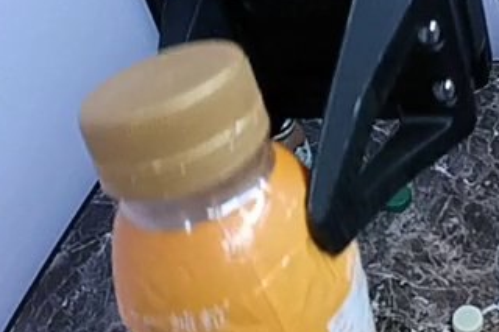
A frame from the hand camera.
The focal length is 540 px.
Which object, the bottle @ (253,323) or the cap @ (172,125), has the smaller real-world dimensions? the cap
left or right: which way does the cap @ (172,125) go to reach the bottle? right
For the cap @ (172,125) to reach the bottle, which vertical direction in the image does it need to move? down
